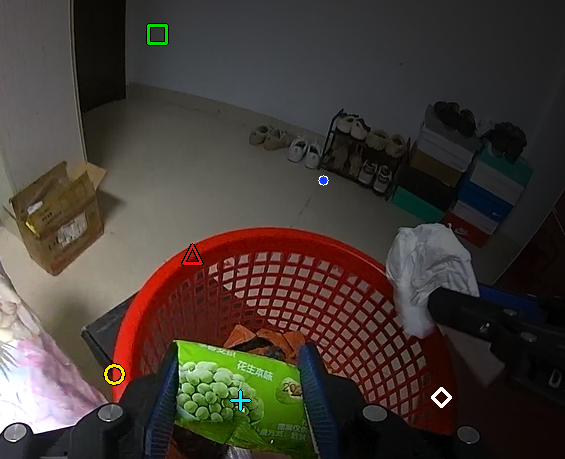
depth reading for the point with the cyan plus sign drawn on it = 94 millimeters
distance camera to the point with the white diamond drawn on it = 169 millimeters
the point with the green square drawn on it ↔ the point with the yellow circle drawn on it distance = 2246 millimeters
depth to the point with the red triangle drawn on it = 197 millimeters
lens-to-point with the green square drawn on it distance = 1759 millimeters
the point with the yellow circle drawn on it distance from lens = 127 millimeters
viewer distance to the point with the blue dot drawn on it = 1607 millimeters
